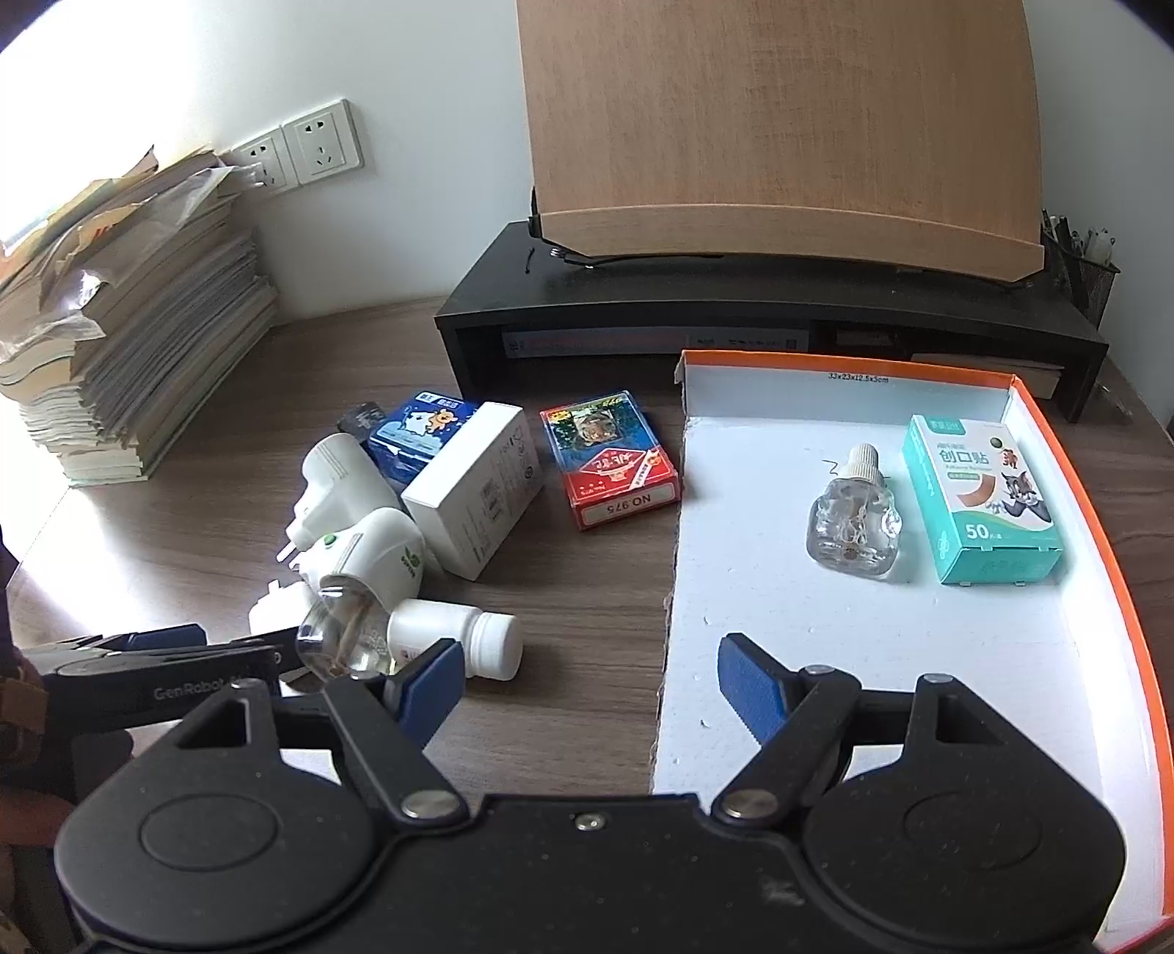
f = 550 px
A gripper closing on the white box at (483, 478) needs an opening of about 8.4 cm.
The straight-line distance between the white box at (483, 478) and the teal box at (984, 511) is 25.5 cm.
